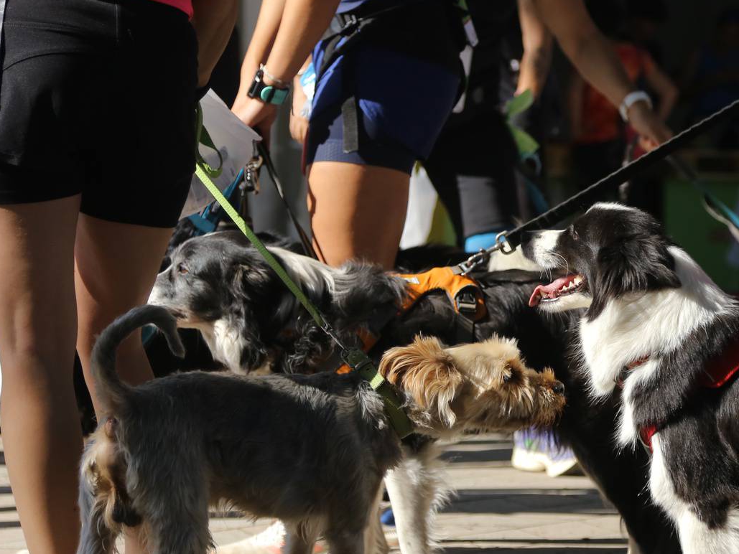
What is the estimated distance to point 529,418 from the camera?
3.77 m

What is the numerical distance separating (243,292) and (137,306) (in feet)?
3.27

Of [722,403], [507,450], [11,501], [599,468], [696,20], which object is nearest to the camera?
[722,403]

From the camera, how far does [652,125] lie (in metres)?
5.41

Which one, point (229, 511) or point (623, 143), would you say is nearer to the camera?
point (229, 511)

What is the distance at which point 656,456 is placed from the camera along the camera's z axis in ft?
11.3

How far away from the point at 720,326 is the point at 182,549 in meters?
1.41

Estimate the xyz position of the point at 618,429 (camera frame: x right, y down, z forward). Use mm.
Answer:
(686, 421, 3788)

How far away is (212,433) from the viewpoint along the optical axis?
3283 millimetres

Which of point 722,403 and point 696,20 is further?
point 696,20

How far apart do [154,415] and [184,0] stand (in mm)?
989

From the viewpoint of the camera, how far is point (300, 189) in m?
9.50

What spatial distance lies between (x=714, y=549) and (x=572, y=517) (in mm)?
2070

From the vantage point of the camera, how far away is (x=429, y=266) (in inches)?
200

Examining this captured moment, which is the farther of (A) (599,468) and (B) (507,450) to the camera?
(B) (507,450)

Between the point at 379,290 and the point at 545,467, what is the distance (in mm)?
2403

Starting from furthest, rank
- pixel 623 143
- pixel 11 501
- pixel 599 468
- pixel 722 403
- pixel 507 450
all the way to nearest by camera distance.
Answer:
pixel 623 143 → pixel 507 450 → pixel 11 501 → pixel 599 468 → pixel 722 403

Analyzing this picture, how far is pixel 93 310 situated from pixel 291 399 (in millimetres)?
533

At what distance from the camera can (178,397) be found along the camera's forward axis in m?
3.25

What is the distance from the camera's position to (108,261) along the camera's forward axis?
3425mm

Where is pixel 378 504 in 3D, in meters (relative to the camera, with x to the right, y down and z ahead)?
(0.03, 0.65, 3.99)

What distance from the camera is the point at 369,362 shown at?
3622mm

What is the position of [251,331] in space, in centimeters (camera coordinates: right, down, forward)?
(-36, 17, 432)
